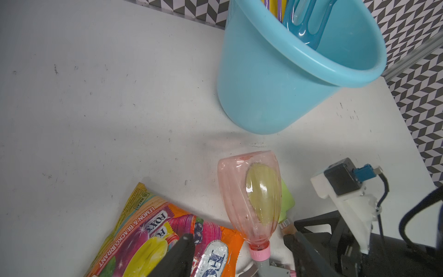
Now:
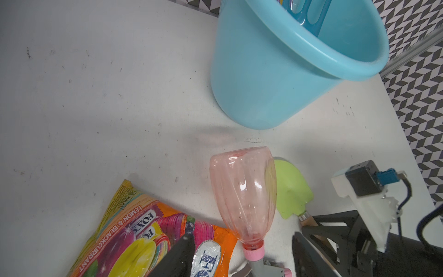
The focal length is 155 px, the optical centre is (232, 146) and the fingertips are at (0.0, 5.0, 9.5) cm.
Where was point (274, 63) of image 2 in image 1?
[276, 73]
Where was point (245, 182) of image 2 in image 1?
[251, 185]
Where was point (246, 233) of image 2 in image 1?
[253, 234]
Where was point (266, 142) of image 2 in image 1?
[271, 146]
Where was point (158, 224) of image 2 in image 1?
[170, 224]
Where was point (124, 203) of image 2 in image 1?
[139, 204]
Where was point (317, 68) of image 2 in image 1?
[316, 77]
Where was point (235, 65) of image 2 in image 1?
[239, 75]
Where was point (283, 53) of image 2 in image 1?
[284, 64]
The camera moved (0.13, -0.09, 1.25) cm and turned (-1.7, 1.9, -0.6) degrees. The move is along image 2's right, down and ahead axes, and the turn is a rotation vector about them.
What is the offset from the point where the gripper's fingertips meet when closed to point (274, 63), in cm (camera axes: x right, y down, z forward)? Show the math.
Same point in image 1: (276, 73)
Lens distortion: small
Corrected for the turn = (276, 73) rotated by (1.7, -1.9, 0.6) degrees = (272, 68)
Parallax in y = 68 − 63 = 5 px, too small to triangulate
Estimated depth ≈ 15.2 cm
Right of the camera ≈ 4.2 cm
Down from the camera ≈ -7.6 cm
Offset = (right, down, depth) − fingertips = (4.2, -7.6, 15.2) − (0.0, 5.0, 9.5) = (4.2, -12.6, 5.7) cm
Between the fingers? no
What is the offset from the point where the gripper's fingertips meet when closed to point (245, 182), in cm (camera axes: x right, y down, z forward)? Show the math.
Same point in image 1: (251, 185)
Lens distortion: small
Corrected for the turn = (251, 185) rotated by (1.7, -1.9, 0.6) degrees = (245, 180)
Parallax in y = 180 − 182 = -2 px, too small to triangulate
Estimated depth ≈ 18.9 cm
Right of the camera ≈ 1.6 cm
Down from the camera ≈ 4.1 cm
Offset = (right, down, depth) − fingertips = (1.6, 4.1, 18.9) − (0.0, 5.0, 9.5) = (1.6, -0.9, 9.4) cm
Between the fingers? no
